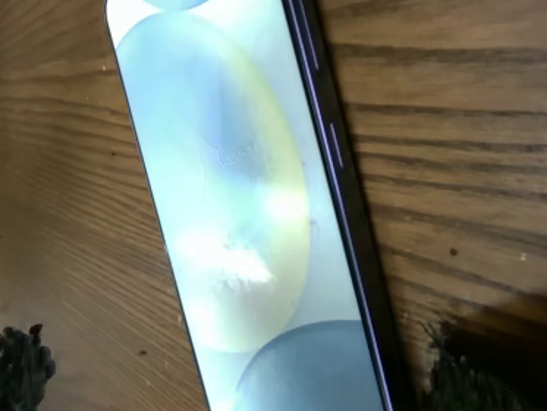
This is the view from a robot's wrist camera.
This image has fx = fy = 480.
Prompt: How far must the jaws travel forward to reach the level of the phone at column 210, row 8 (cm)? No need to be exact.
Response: About 5 centimeters.

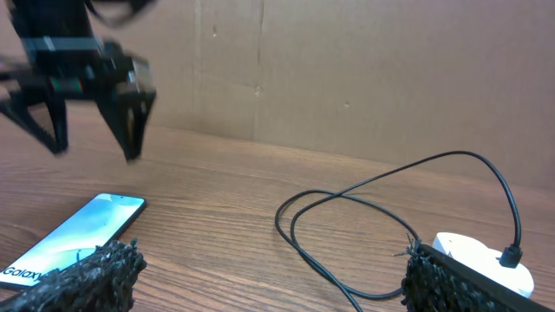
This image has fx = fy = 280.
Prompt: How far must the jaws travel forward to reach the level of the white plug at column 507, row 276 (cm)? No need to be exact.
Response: About 13 centimeters.

